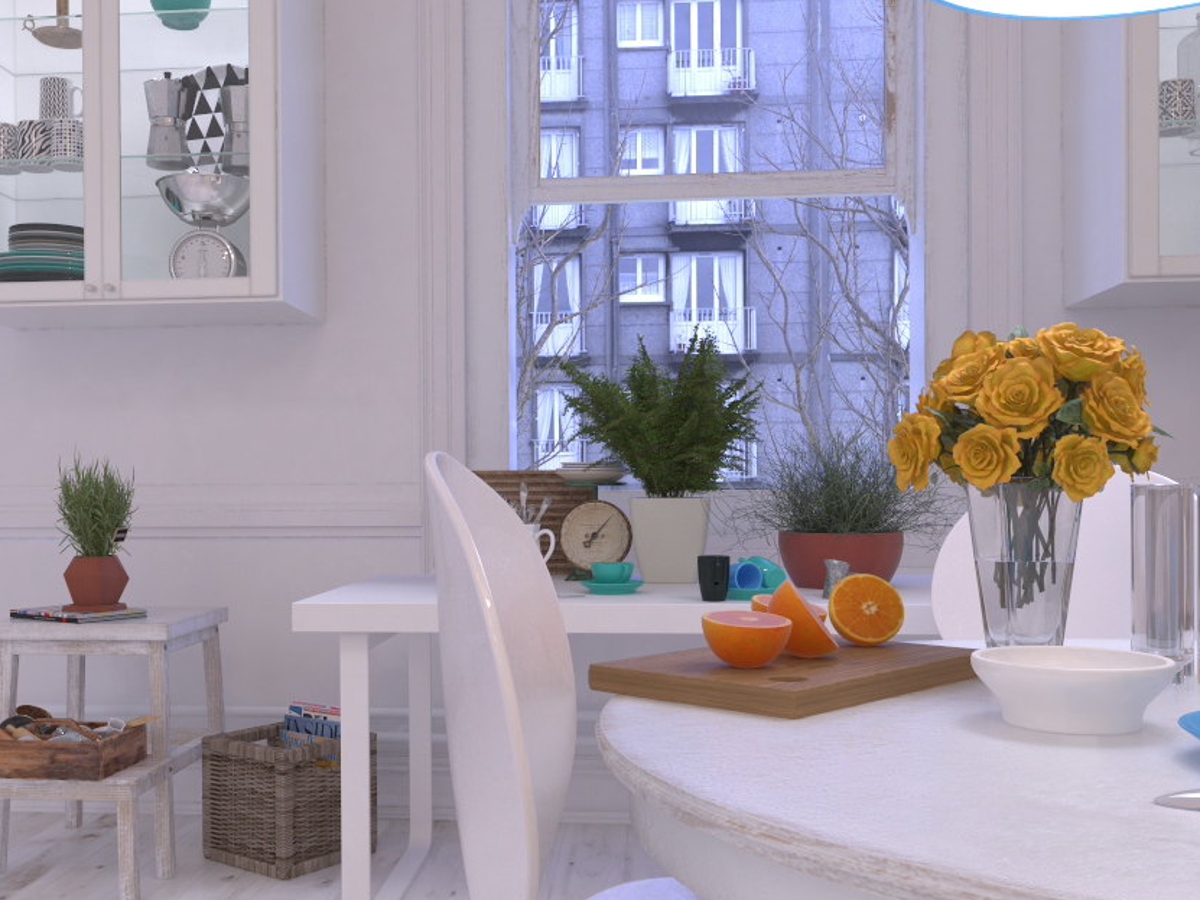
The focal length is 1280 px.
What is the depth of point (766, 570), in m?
2.22
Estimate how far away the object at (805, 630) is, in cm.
124.4
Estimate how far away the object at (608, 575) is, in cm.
237.9
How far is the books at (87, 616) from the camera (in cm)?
284.2
